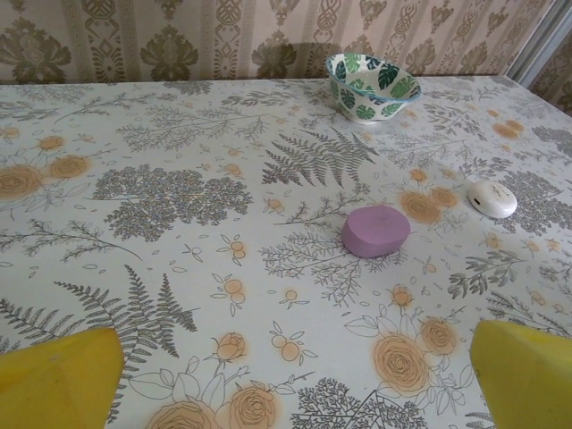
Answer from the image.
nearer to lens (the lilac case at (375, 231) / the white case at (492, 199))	the lilac case
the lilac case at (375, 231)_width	0.06 m
